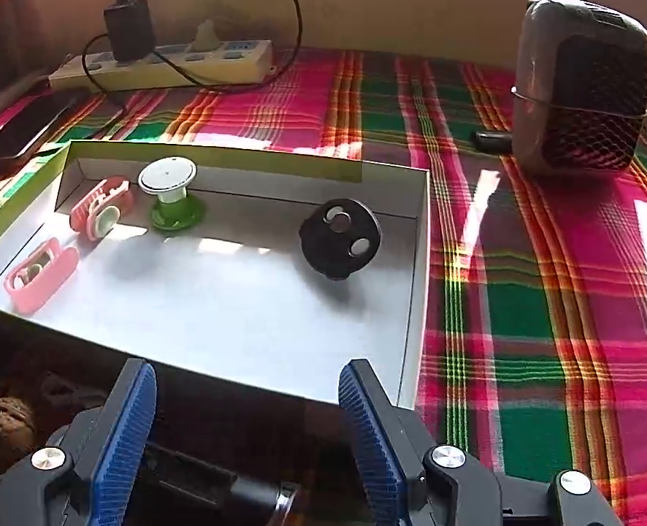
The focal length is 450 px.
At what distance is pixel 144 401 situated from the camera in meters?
0.101

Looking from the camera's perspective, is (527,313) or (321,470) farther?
(527,313)

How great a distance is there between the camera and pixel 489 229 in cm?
26.6

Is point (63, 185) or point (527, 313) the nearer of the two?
point (527, 313)

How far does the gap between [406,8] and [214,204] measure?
360mm

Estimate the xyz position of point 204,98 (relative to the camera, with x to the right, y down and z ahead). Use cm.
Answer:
(-11.0, -15.7, 39.8)

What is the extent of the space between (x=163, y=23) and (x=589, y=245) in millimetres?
531

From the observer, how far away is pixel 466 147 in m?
0.341

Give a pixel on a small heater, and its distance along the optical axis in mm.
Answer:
(582, 89), 253 mm

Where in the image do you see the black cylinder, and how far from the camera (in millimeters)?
[202, 486], 135 millimeters

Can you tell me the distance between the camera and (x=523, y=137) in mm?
296

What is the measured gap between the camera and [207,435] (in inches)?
6.55

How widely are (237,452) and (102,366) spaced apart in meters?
0.066

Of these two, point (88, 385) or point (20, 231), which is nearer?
point (88, 385)

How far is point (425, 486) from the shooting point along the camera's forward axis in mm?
74

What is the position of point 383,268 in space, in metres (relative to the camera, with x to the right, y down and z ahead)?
(0.032, 0.003, 0.236)

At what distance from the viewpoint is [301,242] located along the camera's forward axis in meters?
0.249

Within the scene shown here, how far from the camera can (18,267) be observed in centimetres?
20.5

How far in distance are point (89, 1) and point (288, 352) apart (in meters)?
0.559
